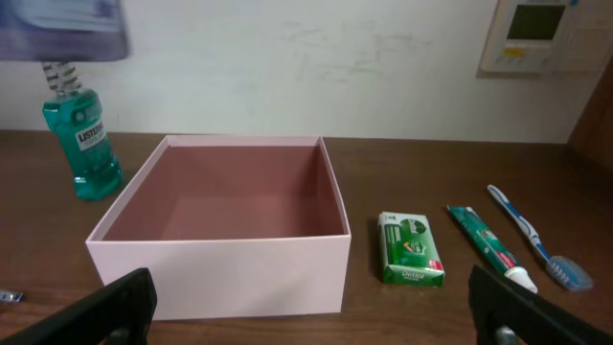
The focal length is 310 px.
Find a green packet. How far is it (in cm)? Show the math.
Pixel: (412, 260)
Edge pixels: (381, 249), (436, 249)
Span in pixels = 436 - 381 = 55 px
True span ~ 5.5 cm
Distance = focal length * true span / span in pixels = 310 * 5.5 / 55 = 31.0 cm
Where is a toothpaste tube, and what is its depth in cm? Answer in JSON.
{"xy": [482, 236], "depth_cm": 35.1}
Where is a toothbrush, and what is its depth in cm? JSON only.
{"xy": [569, 274], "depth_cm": 30.9}
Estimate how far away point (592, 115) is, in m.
0.587
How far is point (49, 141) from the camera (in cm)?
57.7
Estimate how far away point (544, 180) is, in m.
0.501
